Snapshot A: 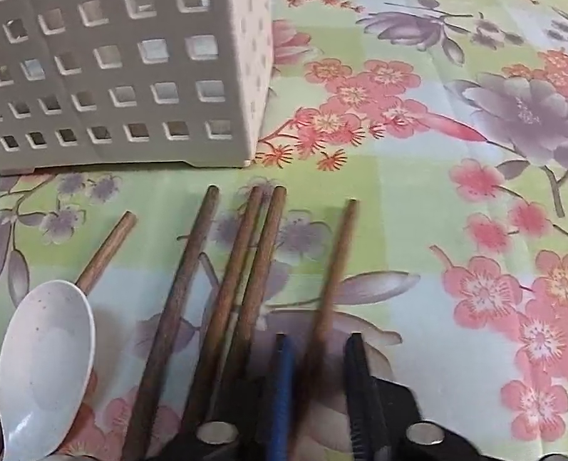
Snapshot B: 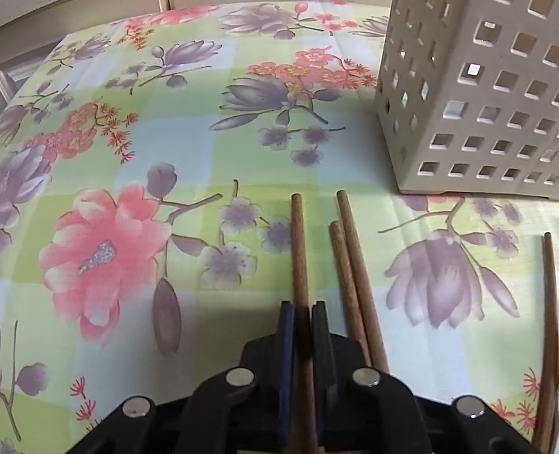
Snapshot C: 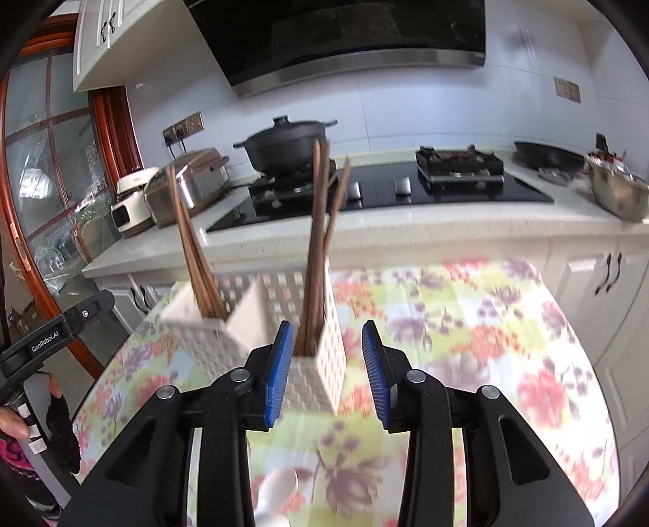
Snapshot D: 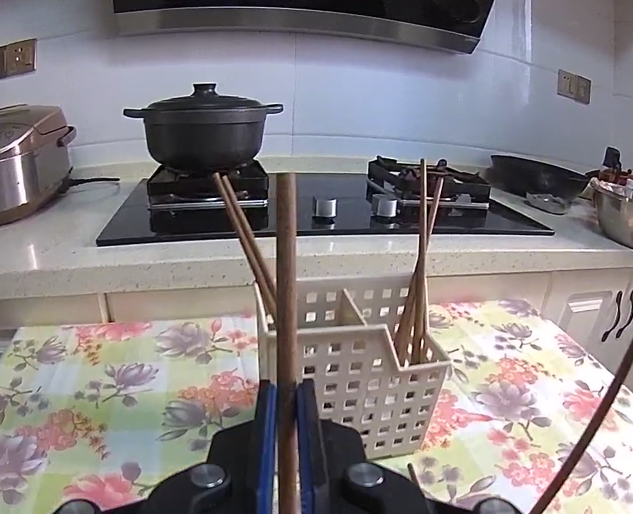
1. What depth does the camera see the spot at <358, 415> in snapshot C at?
about 0.231 meters
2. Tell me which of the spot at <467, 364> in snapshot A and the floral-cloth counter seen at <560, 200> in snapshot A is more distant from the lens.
the floral-cloth counter seen at <560, 200> in snapshot A
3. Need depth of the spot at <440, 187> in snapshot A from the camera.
about 0.168 meters
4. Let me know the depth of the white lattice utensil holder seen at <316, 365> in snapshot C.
about 0.178 meters
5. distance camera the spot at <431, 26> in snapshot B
about 0.103 meters
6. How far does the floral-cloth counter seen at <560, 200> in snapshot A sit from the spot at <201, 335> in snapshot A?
about 0.154 meters
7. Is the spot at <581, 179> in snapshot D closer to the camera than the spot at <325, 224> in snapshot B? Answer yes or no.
no
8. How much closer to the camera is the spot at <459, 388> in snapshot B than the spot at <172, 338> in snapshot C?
0.278 meters
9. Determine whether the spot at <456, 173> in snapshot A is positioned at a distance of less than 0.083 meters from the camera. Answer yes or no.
no
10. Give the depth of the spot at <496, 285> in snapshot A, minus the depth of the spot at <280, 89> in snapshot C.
-0.630 meters
